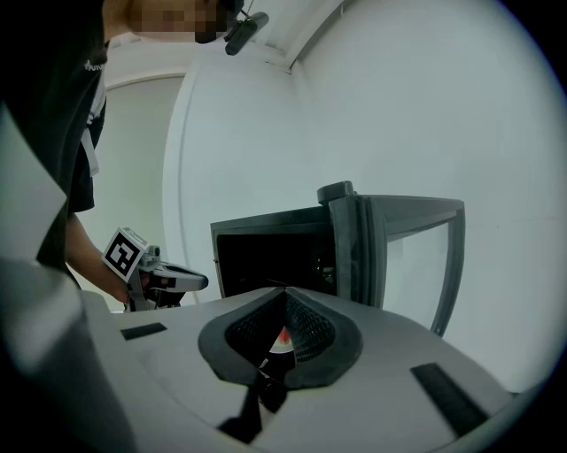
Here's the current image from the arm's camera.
the spot at (202, 220) depth from viewpoint (inches): 26.4
the spot at (175, 209) camera range (inches): 23.8
the spot at (303, 166) range from camera (inches): 38.1
nearer item, the spot at (267, 203) vs the spot at (184, 288): spot at (184, 288)
closest between the spot at (378, 132) and the spot at (354, 140): spot at (378, 132)
